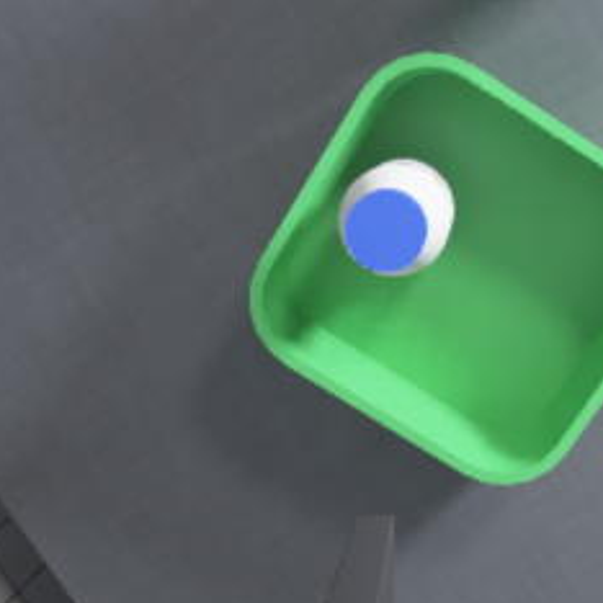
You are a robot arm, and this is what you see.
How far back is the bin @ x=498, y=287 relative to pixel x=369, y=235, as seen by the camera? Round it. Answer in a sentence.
The distance from the camera to the bin @ x=498, y=287 exceeds that to pixel x=369, y=235 by 8 cm.
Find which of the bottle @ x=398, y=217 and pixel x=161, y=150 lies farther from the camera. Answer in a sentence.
Of the pair the bottle @ x=398, y=217 and pixel x=161, y=150, the one farther out is pixel x=161, y=150.
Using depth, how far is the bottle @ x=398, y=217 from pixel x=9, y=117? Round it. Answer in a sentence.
The segment joining the bottle @ x=398, y=217 and pixel x=9, y=117 has a length of 22 cm.
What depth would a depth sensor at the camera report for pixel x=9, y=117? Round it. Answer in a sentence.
Along the camera's viewing axis, pixel x=9, y=117 is 44 cm out.
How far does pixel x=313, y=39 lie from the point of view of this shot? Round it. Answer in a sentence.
Pixel x=313, y=39 is at a depth of 40 cm.
